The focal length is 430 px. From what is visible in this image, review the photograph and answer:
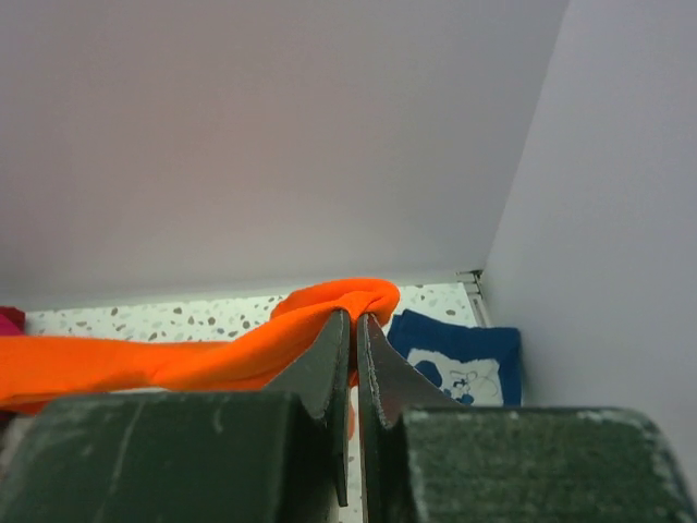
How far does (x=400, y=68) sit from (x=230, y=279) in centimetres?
52.1

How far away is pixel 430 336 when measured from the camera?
30.86 inches

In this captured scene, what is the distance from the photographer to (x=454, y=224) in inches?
33.03

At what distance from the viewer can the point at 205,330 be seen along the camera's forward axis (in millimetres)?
826

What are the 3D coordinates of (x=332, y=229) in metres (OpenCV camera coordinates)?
(-0.046, -0.073, 0.812)

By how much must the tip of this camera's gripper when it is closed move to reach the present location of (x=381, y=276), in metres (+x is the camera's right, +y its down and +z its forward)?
(0.054, -0.001, 0.775)

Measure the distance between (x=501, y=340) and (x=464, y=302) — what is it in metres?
0.131

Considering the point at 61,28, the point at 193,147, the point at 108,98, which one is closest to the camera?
the point at 61,28

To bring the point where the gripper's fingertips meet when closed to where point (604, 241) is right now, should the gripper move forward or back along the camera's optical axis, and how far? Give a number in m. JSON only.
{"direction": "forward", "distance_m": 0.385}

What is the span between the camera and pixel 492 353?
75.5cm

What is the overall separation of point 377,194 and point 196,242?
1.138ft

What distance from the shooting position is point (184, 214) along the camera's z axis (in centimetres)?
74.7

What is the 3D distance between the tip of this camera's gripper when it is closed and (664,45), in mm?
481

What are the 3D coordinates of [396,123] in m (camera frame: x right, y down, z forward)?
(0.062, -0.225, 0.666)

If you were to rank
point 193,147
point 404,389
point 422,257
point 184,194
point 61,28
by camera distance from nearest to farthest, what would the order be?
point 404,389 < point 61,28 < point 193,147 < point 184,194 < point 422,257

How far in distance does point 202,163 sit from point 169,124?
2.97 inches

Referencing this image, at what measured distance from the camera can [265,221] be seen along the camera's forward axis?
0.781m

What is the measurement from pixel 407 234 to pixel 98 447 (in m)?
0.826

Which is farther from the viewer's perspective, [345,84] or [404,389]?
[345,84]

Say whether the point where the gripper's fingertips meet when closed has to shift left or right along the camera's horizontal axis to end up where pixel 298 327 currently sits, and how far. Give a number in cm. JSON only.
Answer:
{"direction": "left", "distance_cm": 1.9}

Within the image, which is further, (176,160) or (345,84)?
(176,160)

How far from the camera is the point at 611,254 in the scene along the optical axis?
52.4cm

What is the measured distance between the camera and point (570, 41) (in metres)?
0.577

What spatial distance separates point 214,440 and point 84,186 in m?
0.800

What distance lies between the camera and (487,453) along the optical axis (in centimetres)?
3.1

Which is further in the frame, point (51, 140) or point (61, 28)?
point (51, 140)

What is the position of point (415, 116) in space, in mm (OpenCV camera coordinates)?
(90, -235, 660)
